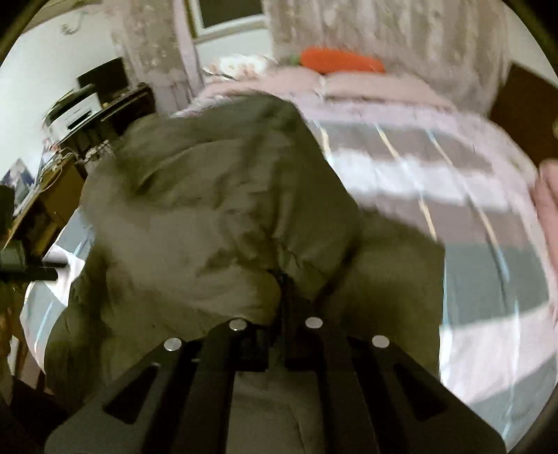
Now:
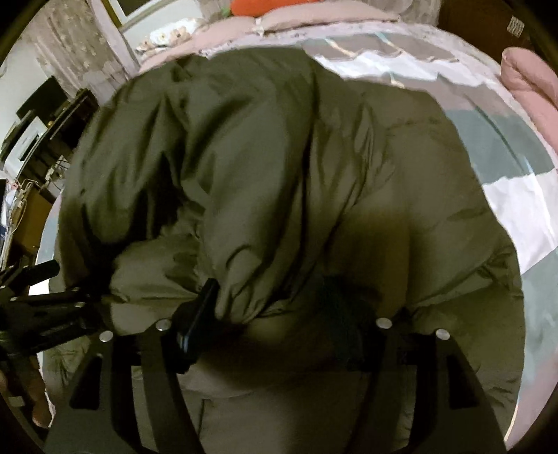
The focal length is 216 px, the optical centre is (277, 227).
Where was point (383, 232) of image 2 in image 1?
hidden
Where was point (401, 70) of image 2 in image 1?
[434, 188]
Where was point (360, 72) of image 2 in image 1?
[395, 186]
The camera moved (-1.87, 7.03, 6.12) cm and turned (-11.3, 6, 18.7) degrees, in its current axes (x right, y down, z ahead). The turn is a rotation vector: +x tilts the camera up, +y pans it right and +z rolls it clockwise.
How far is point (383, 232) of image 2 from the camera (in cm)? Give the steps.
Match in image 1: hidden, so can't triangulate
Depth ≈ 10.7 cm
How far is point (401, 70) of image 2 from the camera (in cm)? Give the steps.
Match in image 1: (434, 188)
Lens distortion: too large to triangulate
Depth ≈ 29.7 cm
